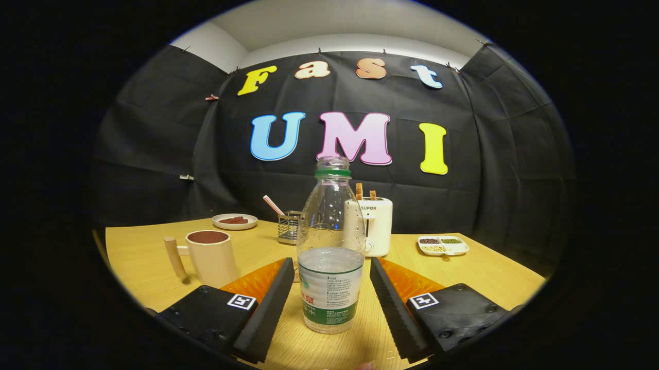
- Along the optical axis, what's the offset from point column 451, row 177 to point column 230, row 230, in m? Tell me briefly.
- Close to -0.126 m.
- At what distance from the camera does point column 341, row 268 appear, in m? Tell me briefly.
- Depth: 0.122 m.
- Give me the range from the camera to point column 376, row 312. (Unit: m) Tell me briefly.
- About 0.164 m.
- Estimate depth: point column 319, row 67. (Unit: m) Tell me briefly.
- Roughly 0.814 m from the viewpoint.
